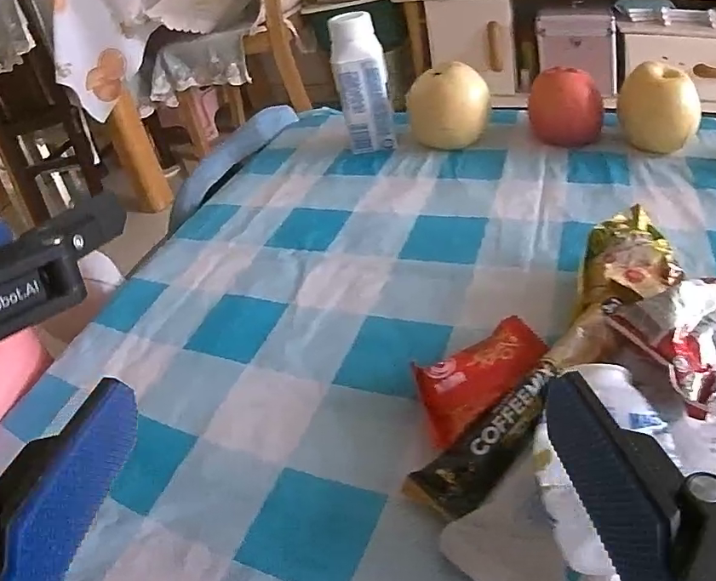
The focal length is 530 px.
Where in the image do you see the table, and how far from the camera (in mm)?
(258, 356), 319 mm

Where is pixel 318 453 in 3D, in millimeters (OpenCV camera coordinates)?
(-19, 83, 258)

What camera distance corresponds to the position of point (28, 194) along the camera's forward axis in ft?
4.933

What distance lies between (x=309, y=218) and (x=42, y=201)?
1539 millimetres

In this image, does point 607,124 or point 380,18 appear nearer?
point 607,124

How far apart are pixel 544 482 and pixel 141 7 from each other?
4.479ft

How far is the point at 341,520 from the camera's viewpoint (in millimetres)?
227

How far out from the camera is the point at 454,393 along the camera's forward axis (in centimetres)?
24.7

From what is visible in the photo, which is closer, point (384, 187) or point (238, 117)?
point (384, 187)

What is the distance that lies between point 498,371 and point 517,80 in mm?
1323

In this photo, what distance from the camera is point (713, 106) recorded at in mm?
1139

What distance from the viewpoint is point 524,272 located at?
0.329 m

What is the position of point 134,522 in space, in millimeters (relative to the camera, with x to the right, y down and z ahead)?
(-114, 124, 238)

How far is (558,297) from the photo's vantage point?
0.305 metres

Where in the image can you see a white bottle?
(362, 83)

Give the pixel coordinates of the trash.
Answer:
(615,395)

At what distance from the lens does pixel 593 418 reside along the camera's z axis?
0.093 m

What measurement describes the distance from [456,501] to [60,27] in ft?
4.578

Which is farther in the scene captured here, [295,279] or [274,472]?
[295,279]

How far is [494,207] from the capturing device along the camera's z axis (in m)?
0.391
